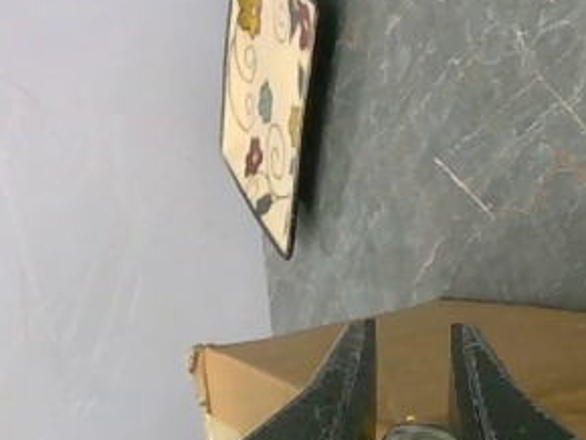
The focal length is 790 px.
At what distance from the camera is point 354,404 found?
10.2 centimetres

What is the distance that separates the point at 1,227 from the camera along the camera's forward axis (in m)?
0.773

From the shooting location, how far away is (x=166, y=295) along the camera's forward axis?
807 mm

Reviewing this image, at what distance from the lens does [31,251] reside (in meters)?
0.777

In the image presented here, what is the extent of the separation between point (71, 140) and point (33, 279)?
0.137 metres

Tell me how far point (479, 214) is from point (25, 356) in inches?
19.98

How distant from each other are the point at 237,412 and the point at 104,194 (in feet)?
1.695

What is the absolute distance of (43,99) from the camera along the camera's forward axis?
801 millimetres

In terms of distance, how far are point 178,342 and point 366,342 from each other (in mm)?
691

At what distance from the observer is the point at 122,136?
0.818 metres

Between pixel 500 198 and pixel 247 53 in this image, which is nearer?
pixel 500 198

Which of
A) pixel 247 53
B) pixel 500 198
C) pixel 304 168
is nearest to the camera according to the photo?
pixel 500 198

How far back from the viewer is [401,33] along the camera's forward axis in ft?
1.550

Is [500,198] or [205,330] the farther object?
[205,330]

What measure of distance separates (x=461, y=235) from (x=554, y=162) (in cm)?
8.9

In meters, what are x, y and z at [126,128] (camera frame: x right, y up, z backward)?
(-0.161, 0.091, -0.820)

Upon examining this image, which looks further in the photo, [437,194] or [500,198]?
[437,194]

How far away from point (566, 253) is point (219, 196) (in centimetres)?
54.0

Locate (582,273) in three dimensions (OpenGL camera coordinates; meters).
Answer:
(0.124, -0.023, -0.324)

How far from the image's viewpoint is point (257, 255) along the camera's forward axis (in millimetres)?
840

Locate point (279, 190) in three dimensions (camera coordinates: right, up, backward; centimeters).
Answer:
(-0.9, 2.4, -66.5)

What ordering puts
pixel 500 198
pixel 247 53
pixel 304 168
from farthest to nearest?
pixel 247 53, pixel 304 168, pixel 500 198

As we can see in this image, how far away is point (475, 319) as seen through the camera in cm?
34.5
